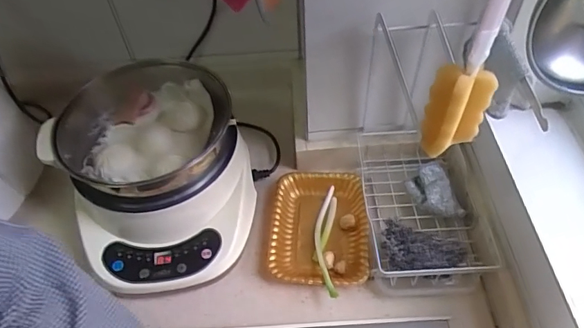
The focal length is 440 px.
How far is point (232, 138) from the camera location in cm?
62.8

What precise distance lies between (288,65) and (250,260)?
15.23 inches

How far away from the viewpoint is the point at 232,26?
0.819 meters

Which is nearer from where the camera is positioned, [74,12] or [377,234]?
[377,234]

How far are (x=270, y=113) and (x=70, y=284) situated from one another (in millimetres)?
546

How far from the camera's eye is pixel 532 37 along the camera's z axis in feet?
1.092

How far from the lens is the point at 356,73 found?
2.041 ft

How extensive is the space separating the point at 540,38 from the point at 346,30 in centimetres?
26.4

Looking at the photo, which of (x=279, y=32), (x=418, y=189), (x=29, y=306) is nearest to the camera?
(x=29, y=306)

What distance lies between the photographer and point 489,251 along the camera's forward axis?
586mm

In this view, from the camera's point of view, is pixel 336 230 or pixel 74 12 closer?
pixel 336 230

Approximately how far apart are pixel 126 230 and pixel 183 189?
121 mm

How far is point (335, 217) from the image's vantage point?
698mm

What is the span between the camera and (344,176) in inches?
28.42

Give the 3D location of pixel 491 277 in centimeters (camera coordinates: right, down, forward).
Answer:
(25.6, 14.5, 57.0)

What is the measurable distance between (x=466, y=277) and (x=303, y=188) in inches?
10.98

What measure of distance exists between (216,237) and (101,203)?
0.158m

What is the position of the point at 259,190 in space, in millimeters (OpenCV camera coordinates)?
(-53, 44, 734)

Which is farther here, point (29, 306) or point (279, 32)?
point (279, 32)

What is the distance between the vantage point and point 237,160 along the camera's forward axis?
0.646m

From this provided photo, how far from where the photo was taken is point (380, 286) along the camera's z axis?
598mm

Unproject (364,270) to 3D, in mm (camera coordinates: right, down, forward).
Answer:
(99, 146, 608)

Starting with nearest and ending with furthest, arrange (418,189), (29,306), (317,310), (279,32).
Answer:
(29,306), (317,310), (418,189), (279,32)
